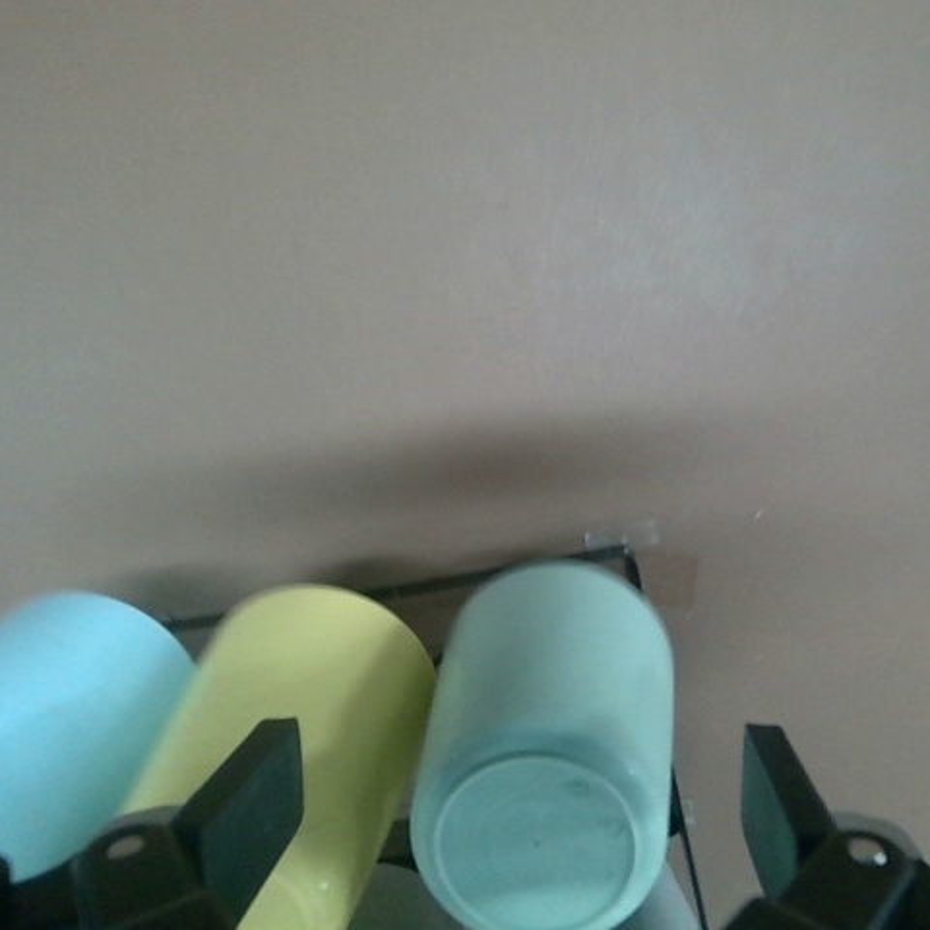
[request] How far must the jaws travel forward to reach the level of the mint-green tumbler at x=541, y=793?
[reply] 0.7 centimetres
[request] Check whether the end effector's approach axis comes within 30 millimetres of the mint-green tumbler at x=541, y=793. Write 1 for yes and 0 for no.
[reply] 1
